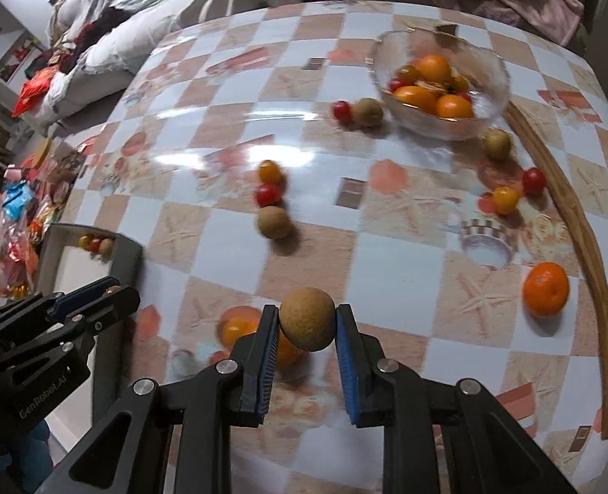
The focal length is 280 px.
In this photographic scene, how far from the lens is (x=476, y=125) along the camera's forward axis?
0.522ft

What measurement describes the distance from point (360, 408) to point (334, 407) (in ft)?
0.401

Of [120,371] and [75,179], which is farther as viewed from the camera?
[75,179]

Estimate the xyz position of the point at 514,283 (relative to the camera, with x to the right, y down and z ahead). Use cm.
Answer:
(15.4, 2.7, 16.0)

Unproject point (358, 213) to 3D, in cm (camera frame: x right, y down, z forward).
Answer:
(4.1, -2.5, 20.5)

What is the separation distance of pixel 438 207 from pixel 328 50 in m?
0.230

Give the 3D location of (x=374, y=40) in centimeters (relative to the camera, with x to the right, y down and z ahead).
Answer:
(8.5, -24.8, 25.9)

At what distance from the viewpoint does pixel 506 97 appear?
151mm

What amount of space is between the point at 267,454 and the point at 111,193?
0.346m

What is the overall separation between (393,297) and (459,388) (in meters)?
0.117

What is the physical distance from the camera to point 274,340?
101mm

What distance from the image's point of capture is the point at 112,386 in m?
0.204

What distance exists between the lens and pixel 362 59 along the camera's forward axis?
25.3 cm

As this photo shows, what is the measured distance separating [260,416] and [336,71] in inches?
12.06

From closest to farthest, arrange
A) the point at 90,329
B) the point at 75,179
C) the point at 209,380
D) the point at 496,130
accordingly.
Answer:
the point at 209,380 → the point at 90,329 → the point at 496,130 → the point at 75,179

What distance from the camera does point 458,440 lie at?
0.054 m

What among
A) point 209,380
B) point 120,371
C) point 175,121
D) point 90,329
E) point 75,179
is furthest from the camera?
point 75,179

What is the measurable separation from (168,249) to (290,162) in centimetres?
14.0

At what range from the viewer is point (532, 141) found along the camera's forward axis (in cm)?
17.2

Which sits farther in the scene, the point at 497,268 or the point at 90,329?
the point at 497,268

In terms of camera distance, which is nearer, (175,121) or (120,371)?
(120,371)

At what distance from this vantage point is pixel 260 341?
93mm

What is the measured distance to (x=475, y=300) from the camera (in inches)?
6.52
